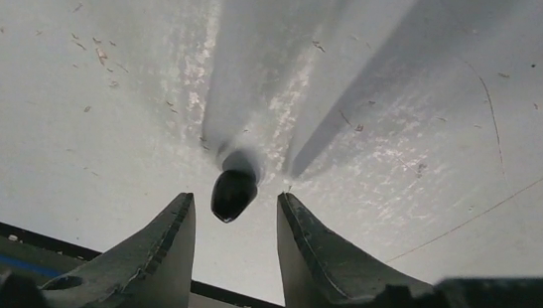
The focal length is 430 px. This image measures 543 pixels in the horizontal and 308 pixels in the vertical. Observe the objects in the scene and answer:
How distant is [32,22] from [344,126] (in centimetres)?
8.9

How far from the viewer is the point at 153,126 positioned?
0.455 ft

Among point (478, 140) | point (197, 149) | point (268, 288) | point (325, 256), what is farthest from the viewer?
point (268, 288)

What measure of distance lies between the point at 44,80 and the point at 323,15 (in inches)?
3.54

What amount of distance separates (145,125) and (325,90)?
6.2 cm

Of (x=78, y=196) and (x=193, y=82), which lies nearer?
(x=193, y=82)

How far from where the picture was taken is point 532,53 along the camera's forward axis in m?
0.092

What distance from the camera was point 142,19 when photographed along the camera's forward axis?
10.1 cm

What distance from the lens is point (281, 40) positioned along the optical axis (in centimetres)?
10.0

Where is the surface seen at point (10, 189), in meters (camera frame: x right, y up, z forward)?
(-0.134, -0.018, 0.209)

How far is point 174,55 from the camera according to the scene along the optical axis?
0.360 feet

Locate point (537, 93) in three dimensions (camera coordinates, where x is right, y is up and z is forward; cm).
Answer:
(6.0, 1.4, 10.0)

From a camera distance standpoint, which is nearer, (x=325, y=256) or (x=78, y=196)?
(x=325, y=256)

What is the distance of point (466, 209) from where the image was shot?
0.478ft

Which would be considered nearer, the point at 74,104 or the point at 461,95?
the point at 461,95

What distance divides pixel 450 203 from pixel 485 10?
7.5 centimetres

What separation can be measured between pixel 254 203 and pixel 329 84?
0.073m

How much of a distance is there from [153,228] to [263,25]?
0.055 m

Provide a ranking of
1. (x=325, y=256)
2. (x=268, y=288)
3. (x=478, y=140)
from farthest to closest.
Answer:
(x=268, y=288)
(x=478, y=140)
(x=325, y=256)

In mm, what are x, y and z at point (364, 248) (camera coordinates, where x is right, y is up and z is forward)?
(40, -41, 187)

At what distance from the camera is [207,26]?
100 millimetres

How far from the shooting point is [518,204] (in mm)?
138

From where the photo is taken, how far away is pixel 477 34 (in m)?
0.090
